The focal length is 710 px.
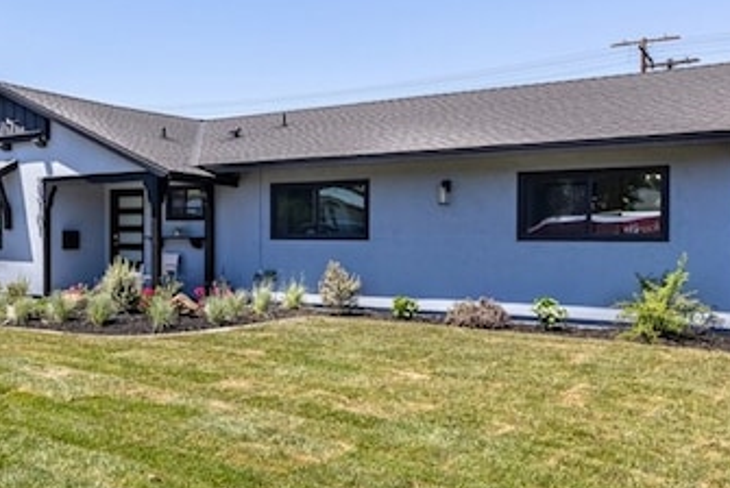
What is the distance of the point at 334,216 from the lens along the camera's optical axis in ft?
43.9

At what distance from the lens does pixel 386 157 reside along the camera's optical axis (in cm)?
1235

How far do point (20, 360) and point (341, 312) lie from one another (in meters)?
5.92

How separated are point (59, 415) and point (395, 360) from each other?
3989 millimetres

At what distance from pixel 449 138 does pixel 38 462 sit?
9.35 metres

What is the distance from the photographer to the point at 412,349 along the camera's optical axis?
9073mm

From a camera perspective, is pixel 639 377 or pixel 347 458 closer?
pixel 347 458

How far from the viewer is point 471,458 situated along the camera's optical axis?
5094 mm

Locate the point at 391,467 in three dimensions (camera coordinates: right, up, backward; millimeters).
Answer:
(158, -1489, -4825)

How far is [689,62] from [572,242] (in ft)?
60.5

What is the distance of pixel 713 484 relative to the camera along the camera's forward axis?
494 cm

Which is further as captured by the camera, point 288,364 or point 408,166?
point 408,166

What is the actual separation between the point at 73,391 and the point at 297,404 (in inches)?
84.8

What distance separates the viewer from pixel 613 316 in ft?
37.2

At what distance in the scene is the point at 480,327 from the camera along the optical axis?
36.9 ft

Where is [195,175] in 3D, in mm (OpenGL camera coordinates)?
(-3248, 1313, -13258)

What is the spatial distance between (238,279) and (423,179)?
13.7ft

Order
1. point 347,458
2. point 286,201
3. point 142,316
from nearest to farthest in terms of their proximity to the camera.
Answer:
point 347,458 → point 142,316 → point 286,201

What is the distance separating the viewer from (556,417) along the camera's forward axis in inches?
249

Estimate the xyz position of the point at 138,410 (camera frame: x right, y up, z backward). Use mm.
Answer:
(-1939, -1438, -5854)

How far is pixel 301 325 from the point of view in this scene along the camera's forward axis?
10.7 meters

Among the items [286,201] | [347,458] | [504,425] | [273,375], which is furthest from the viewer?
[286,201]

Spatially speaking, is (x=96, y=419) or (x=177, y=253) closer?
(x=96, y=419)
